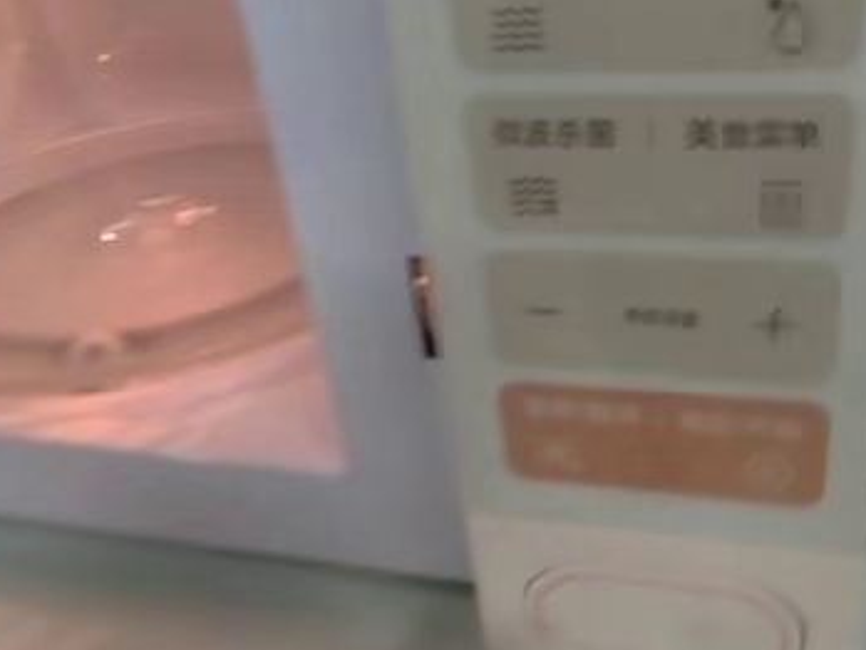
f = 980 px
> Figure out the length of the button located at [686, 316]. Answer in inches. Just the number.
2.3
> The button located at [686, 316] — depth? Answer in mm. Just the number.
163
